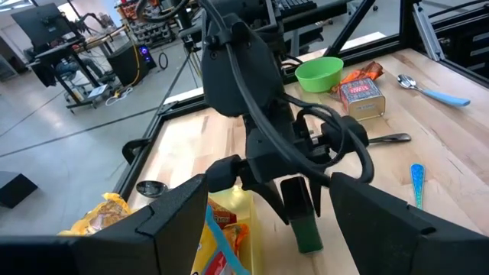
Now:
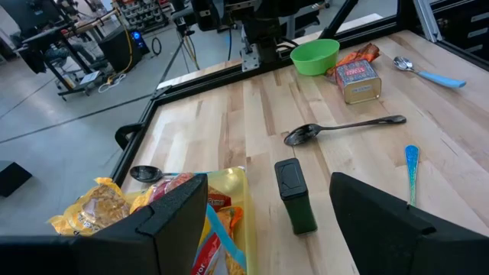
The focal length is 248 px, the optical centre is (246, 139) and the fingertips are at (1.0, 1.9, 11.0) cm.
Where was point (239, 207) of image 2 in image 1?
[244, 224]
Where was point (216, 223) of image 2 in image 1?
[222, 240]
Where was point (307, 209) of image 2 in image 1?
[313, 228]
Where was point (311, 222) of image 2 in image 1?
[317, 241]
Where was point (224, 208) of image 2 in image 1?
[229, 226]
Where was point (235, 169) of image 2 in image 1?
[241, 187]
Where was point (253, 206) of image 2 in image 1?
[258, 224]
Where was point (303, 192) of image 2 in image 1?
[309, 211]
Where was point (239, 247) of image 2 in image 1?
[245, 266]
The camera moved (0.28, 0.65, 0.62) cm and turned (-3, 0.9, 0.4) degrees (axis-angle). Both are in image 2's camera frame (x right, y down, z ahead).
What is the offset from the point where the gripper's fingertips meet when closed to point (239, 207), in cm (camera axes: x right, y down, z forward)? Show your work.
Match in image 1: (244, 224)
Lens distortion: small
Corrected for the turn = (244, 224) rotated by (3, -0.9, -0.4) degrees = (241, 210)
Disparity in y = 210 − 207 = 3 px, too small to triangulate
Depth ≈ 35.5 cm
Right of the camera = (x − centre x) × depth ÷ focal length = (239 − 246) × 35.5 ÷ 248 = -1.0 cm
Down from the camera = (y − centre y) × depth ÷ focal length = (207 − 139) × 35.5 ÷ 248 = 9.7 cm
Offset = (right, down, depth) − fingertips = (-1.0, 9.7, 35.5) − (1.0, 1.9, 11.0) = (-2.0, 7.8, 24.5) cm
If I closed now, would that point be between the fingertips? no
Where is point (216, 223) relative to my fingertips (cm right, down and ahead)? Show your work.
Match in image 1: (222, 240)
Lens distortion: small
Corrected for the turn = (222, 240) rotated by (3, -0.9, -0.4) degrees = (219, 225)
Disparity in x = 219 − 216 = 3 px, too small to triangulate
Depth ≈ 26.3 cm
Right of the camera = (x − centre x) × depth ÷ focal length = (216 − 246) × 26.3 ÷ 248 = -3.2 cm
Down from the camera = (y − centre y) × depth ÷ focal length = (223 − 139) × 26.3 ÷ 248 = 8.9 cm
Offset = (right, down, depth) − fingertips = (-3.2, 8.9, 26.3) − (1.0, 1.9, 11.0) = (-4.2, 7.0, 15.3) cm
If I closed now, would that point be between the fingertips? no
